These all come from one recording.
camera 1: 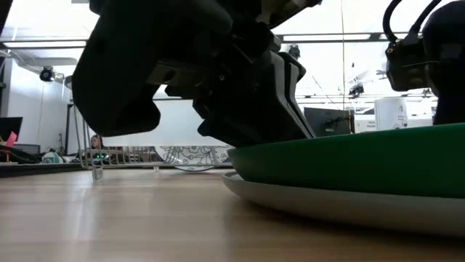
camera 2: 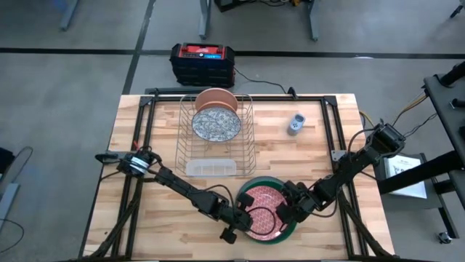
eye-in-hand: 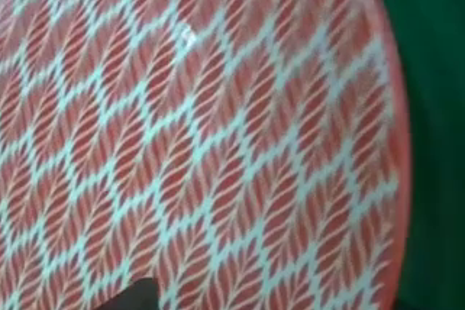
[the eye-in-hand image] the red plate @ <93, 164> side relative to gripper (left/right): Left.
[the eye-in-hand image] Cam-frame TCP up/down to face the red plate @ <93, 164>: Up.
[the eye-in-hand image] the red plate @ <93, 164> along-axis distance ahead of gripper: 2 cm.
